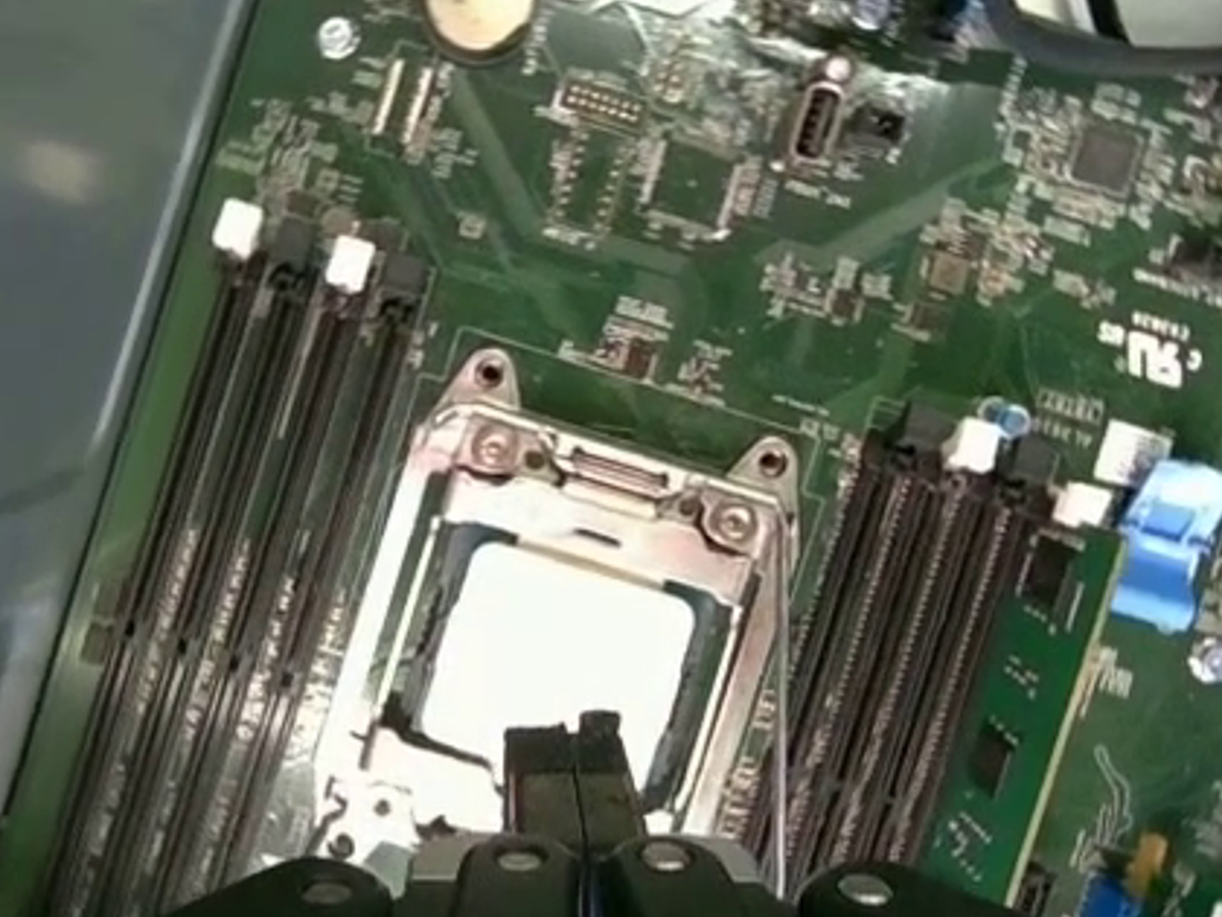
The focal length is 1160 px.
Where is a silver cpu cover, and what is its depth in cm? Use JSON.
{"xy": [560, 572], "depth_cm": 21.0}
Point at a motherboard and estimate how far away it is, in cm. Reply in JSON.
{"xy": [685, 344], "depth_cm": 21.8}
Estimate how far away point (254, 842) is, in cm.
21.8
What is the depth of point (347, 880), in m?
0.107
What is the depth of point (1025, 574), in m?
0.208
